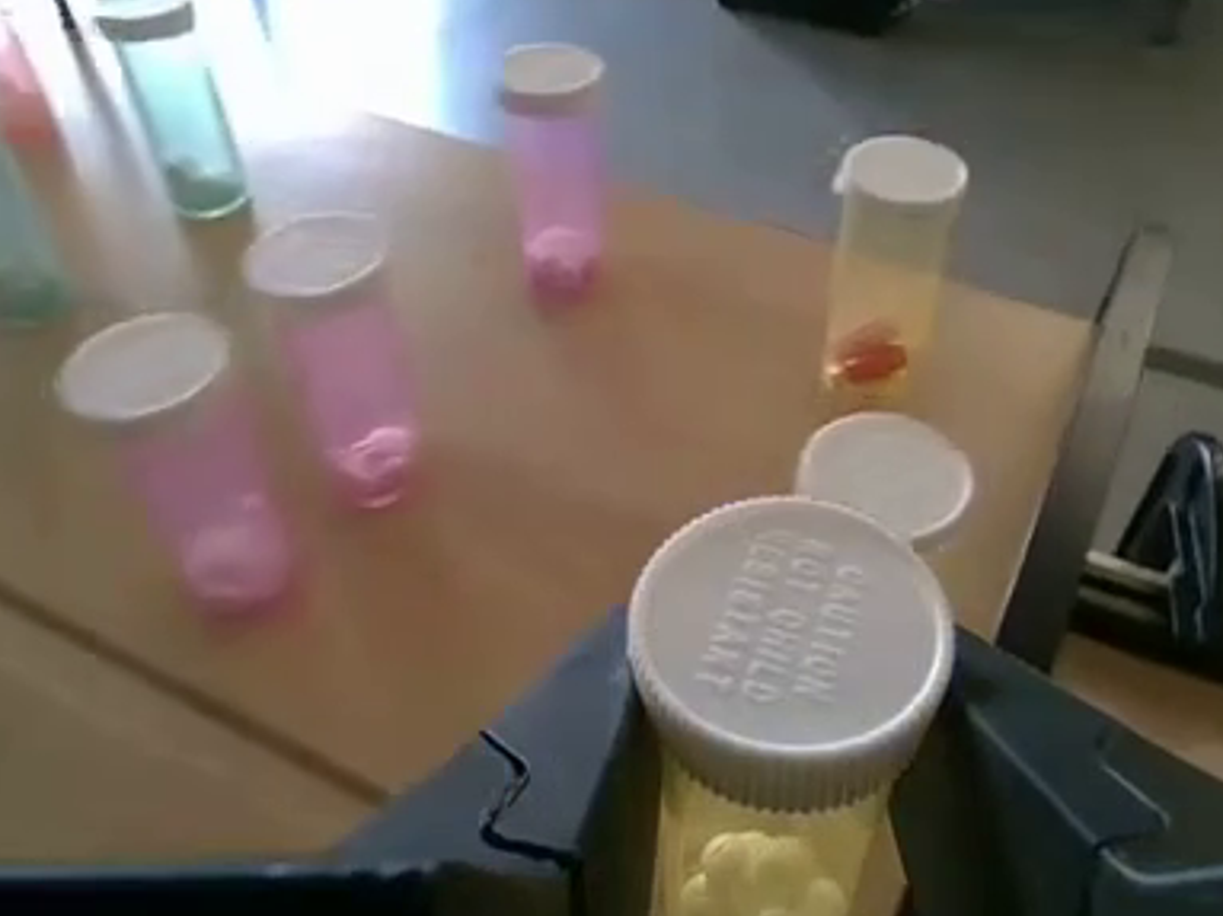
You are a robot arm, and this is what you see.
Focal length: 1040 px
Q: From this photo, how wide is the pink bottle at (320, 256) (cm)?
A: About 2.3 cm
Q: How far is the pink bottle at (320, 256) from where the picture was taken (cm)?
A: About 19.4 cm
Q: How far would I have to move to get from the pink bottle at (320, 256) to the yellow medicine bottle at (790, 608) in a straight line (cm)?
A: About 14.4 cm
